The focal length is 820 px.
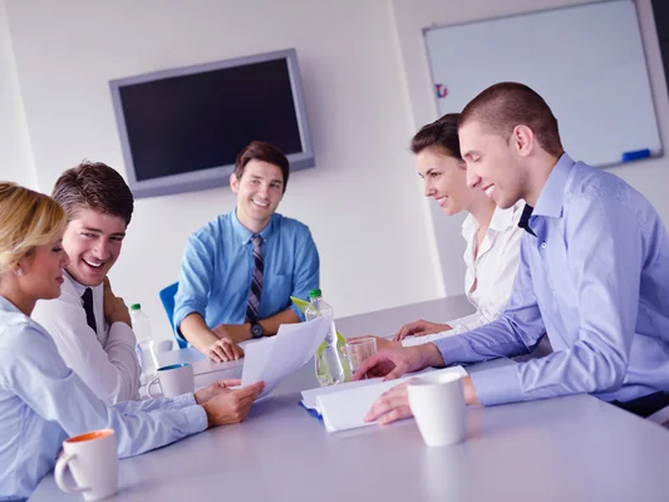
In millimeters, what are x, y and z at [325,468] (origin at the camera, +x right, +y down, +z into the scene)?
(-13, 321, 1212)

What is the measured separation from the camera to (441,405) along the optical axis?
120 centimetres

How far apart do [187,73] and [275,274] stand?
1.83m

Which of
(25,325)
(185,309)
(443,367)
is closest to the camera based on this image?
(25,325)

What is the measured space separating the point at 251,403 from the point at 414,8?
3780 millimetres

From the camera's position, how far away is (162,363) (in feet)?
9.34

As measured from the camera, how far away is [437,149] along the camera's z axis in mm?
2736

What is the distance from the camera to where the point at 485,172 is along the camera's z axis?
5.96 feet

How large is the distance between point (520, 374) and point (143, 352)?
1.73 meters

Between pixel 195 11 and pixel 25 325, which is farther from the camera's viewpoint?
pixel 195 11

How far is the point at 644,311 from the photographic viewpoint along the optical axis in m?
1.65

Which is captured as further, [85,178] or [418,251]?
[418,251]

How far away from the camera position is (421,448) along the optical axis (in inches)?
48.3

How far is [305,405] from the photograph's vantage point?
1.67 metres

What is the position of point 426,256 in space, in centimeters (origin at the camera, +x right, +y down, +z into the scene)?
(58, 4, 519)

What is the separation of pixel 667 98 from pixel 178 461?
180 inches

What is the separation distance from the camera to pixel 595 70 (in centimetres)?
509

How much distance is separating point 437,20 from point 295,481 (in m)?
4.23

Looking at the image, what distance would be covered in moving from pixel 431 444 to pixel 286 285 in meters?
2.36

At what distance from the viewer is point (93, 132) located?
16.1 ft

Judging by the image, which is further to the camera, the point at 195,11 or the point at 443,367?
the point at 195,11

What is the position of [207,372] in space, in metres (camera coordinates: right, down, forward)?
(-0.36, 0.34, 2.33)

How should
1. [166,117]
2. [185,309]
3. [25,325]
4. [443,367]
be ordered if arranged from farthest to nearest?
[166,117] → [185,309] → [443,367] → [25,325]
